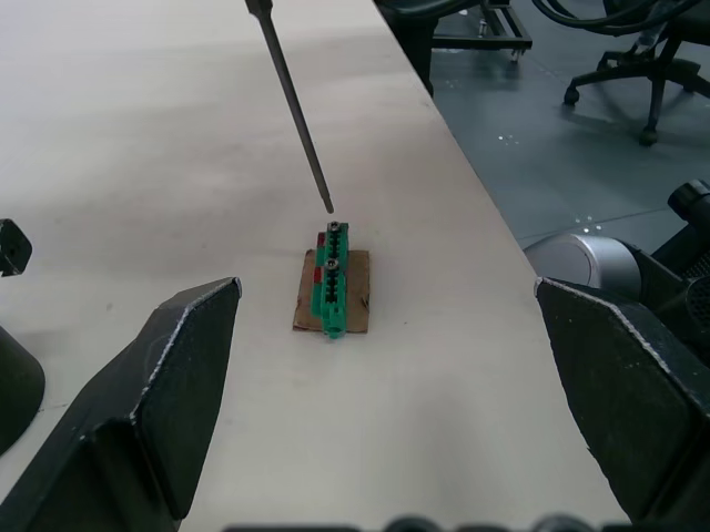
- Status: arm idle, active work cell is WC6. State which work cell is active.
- The active work cell is WC6.
- How far does the point at (x=318, y=349) lie from the point of view of this shot (mm)?
- 155 millimeters.
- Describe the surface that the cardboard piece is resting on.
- A smooth, pale tabletop.
- The point at (x=474, y=478) — depth (mm)?
- 124 millimeters.
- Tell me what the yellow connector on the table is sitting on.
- It's green, not yellow, and sits on brown cardboard.
- camera to the green plastic block at (x=331, y=280) distance pls
[mm]
- 161 millimeters.
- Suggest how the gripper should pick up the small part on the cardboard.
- Grip it gently by its long sides.
